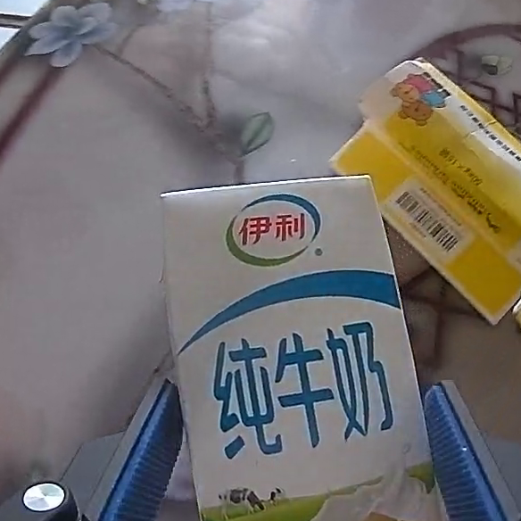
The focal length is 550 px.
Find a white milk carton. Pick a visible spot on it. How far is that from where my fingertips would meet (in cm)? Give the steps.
Where the fingertips would meet: at (303, 399), depth ≈ 13.1 cm
White milk carton: at (320, 504), depth ≈ 10.7 cm
Ahead = object depth − fingertip depth = 10.7 − 13.1 = -2.4 cm
Right of the fingertips ≈ 0.4 cm
Down from the fingertips ≈ 1.7 cm
Distance = √(ahead² + right² + down²) = √((-2.4)² + 0.4² + 1.7²) = 3.0 cm
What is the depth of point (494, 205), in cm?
22.7
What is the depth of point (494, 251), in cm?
24.7
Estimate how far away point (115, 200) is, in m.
0.252
